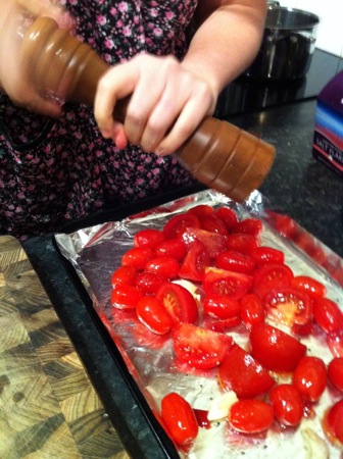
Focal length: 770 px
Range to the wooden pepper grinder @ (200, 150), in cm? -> 70.5cm
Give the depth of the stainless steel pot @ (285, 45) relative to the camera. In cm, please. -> 127.1cm
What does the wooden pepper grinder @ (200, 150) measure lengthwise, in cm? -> 25.3cm
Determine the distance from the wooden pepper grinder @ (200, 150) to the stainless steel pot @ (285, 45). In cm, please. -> 63.2cm
